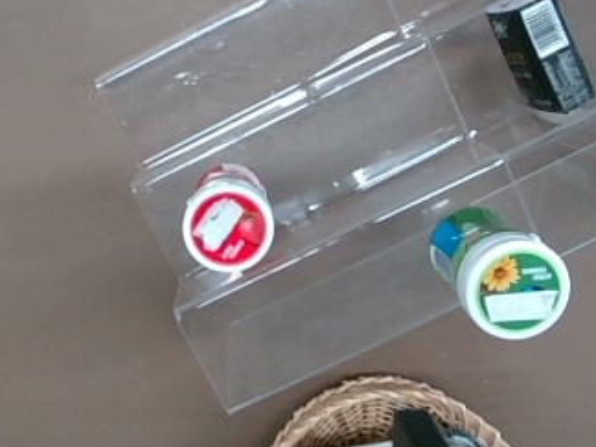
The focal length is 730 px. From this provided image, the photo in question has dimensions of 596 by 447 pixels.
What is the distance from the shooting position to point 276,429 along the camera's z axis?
63.8 centimetres

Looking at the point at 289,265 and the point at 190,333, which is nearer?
the point at 190,333

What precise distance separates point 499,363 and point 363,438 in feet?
0.426

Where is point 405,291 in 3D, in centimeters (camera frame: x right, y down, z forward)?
(7.7, 4.9, 53.9)

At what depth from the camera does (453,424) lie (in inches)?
23.92

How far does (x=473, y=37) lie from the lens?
1.849 ft

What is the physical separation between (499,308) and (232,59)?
0.954 ft

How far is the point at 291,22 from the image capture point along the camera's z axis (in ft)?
1.804

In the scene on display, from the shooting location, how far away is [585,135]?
1.871 ft

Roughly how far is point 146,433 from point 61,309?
0.425ft

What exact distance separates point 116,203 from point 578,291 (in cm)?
38.1

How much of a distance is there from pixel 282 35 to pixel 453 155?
165 millimetres

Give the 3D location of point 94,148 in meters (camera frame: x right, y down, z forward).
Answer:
(-0.161, -0.060, 0.567)

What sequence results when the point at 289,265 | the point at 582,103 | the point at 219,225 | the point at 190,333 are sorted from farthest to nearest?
the point at 289,265
the point at 190,333
the point at 582,103
the point at 219,225

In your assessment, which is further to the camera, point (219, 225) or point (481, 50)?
point (481, 50)

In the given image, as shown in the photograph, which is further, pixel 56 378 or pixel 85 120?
pixel 56 378

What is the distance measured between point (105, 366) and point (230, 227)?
0.876 feet

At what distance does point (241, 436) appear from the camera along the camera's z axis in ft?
2.097

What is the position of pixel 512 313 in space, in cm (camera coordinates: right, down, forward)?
(10.2, 4.3, 36.4)

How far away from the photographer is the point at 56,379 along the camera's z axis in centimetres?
61.5

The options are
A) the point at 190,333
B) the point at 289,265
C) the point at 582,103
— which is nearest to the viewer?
the point at 582,103

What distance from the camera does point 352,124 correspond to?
578mm

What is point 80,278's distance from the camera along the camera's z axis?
1.952 ft
